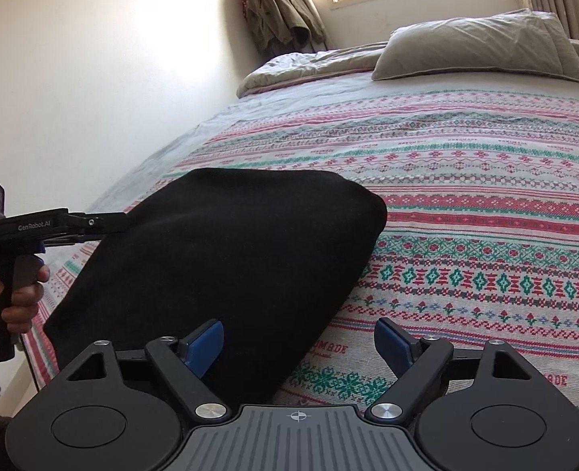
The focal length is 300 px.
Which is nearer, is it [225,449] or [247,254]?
[225,449]

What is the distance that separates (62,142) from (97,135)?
201mm

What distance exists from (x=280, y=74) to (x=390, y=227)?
1136 millimetres

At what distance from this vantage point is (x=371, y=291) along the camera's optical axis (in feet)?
0.63

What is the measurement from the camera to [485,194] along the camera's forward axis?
0.736ft

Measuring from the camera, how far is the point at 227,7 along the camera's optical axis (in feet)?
5.94

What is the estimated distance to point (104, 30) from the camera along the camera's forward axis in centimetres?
114.1

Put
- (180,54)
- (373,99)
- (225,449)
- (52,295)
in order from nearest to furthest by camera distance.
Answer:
(225,449) < (52,295) < (373,99) < (180,54)

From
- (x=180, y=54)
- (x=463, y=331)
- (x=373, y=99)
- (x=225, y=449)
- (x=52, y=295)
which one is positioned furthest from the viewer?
(x=180, y=54)

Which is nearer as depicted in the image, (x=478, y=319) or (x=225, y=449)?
(x=225, y=449)

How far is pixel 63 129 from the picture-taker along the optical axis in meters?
1.09

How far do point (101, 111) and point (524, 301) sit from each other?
1.73 m

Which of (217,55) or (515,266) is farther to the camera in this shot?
(217,55)

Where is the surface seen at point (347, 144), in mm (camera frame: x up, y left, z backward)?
(133, -84, -417)

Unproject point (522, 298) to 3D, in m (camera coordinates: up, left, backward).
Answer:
(-0.037, -0.142, -0.139)

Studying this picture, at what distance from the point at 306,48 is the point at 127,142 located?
4.979 ft

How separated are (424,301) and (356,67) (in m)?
1.02

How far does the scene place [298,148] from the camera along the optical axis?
464 millimetres

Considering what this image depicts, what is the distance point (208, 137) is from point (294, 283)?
29.34 inches

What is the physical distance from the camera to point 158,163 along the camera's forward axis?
764 mm

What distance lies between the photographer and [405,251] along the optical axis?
21.0 centimetres

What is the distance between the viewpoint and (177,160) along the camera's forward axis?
707 mm

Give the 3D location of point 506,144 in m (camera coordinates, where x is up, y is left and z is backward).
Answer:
(0.113, -0.256, -0.276)
